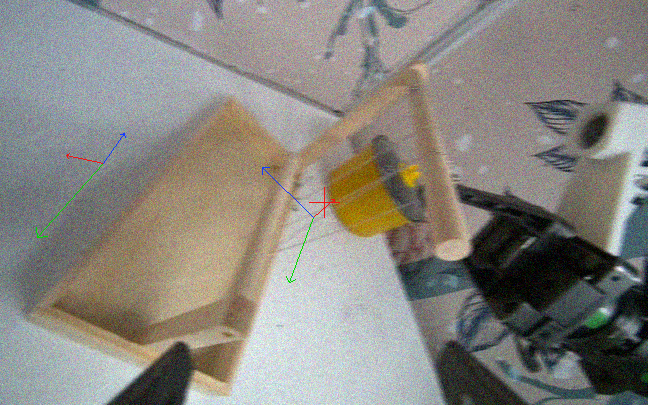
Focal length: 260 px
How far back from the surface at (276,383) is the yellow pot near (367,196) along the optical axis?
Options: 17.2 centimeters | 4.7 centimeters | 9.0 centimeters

17.2 centimeters

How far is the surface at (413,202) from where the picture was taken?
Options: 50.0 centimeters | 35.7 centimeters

50.0 centimeters

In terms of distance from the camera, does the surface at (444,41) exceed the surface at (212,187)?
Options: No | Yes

Yes

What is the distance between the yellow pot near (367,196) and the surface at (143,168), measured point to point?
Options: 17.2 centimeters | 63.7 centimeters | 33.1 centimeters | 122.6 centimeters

33.1 centimeters

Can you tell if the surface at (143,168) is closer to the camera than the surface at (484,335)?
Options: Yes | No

Yes

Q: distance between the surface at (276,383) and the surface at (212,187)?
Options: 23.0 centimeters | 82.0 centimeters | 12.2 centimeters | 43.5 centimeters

23.0 centimeters

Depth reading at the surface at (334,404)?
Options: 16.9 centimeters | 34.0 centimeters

34.0 centimeters

